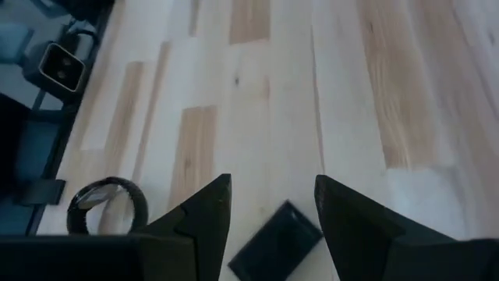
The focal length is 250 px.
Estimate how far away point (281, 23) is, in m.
0.268
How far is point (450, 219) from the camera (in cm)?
16.3
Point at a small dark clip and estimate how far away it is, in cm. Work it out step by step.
Pixel: (45, 192)
Endpoints: (42, 179), (42, 204)
Apparent size = 204 - 179 = 25 px
True size ≈ 2.6 cm
Depth = focal length × true size / apparent size = 250 × 2.6 / 25 = 26.0 cm
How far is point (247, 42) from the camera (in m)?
0.270
